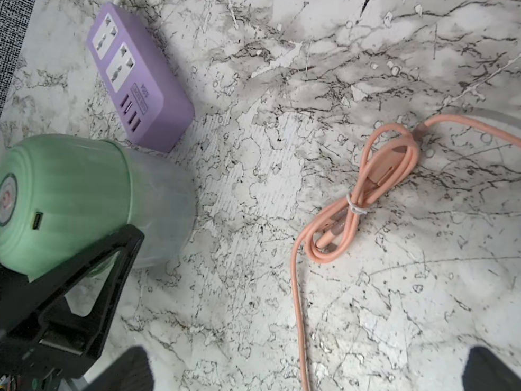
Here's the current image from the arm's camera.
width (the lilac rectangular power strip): 59 mm.
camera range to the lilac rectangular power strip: 288 mm.
